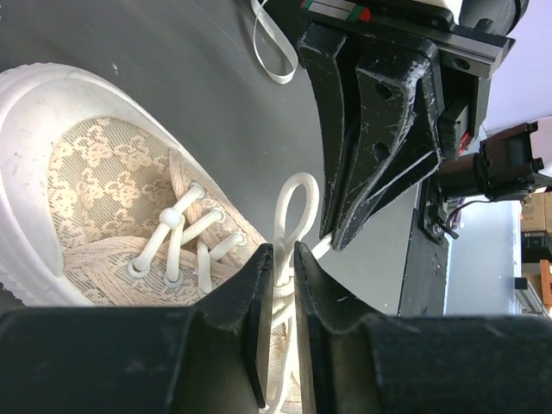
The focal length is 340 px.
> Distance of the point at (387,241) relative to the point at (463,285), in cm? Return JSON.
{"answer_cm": 25.8}
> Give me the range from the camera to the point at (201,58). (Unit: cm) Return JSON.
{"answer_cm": 24.3}
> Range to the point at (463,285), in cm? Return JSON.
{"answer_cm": 56.2}
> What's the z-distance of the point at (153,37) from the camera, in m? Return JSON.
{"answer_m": 0.217}
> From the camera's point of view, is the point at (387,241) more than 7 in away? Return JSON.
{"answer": true}
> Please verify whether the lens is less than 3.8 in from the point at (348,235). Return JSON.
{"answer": false}
